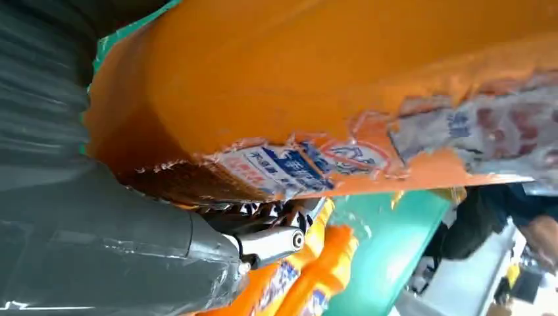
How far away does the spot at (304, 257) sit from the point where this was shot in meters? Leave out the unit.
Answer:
0.30
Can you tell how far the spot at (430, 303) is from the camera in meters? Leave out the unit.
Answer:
1.93
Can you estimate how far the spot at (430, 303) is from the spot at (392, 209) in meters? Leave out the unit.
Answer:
1.82
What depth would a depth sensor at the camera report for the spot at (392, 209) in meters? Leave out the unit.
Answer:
0.56
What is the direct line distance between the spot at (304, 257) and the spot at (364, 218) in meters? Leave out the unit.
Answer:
0.23
